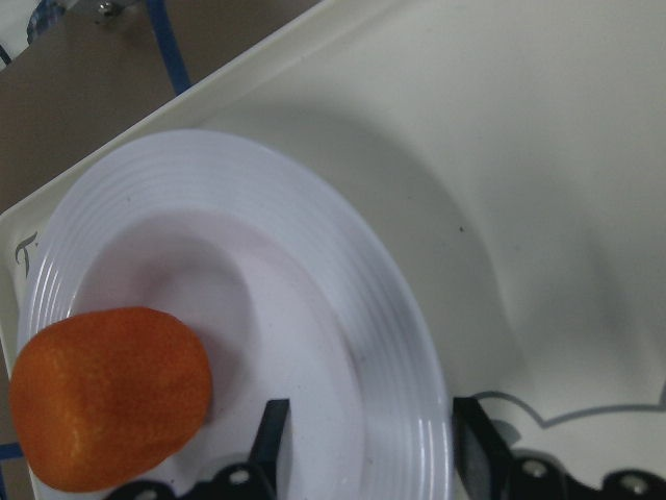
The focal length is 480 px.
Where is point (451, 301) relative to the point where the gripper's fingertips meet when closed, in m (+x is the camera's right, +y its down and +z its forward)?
(0.030, -0.039, 0.012)

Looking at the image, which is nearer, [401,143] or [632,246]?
[632,246]

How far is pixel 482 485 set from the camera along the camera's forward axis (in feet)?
0.401

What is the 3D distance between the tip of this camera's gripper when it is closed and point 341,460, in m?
0.043

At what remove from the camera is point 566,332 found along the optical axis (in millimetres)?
155

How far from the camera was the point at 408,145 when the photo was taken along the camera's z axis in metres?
0.179

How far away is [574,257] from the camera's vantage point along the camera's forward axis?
153mm

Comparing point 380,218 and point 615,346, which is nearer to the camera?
point 615,346

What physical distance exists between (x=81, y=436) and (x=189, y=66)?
164mm

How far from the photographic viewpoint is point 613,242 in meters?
0.147

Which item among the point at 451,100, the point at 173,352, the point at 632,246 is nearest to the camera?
the point at 632,246

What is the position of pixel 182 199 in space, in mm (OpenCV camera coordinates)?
(-59, -19, 186)

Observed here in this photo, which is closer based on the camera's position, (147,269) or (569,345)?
(569,345)

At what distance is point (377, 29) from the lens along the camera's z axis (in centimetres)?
18.3

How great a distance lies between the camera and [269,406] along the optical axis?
156 mm

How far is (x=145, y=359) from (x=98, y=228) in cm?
6.4

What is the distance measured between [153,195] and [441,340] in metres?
0.125

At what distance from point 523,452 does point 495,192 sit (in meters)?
0.088

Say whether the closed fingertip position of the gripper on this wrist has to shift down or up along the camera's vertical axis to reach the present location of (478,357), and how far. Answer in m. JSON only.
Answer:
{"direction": "up", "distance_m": 0.020}

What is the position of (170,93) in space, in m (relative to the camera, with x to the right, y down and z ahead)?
(-0.080, -0.076, 0.235)

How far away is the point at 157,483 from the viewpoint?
0.344 ft

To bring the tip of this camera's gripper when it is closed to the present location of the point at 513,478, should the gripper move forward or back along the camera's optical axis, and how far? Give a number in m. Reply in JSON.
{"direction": "back", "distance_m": 0.054}

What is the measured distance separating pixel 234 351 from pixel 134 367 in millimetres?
46

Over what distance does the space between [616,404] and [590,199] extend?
0.064m

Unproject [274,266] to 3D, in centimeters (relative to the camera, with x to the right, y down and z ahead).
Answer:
(-2.5, 0.6, 19.5)

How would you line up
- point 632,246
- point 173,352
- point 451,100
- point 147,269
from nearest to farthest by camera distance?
point 632,246, point 451,100, point 173,352, point 147,269

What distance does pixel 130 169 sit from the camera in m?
0.197
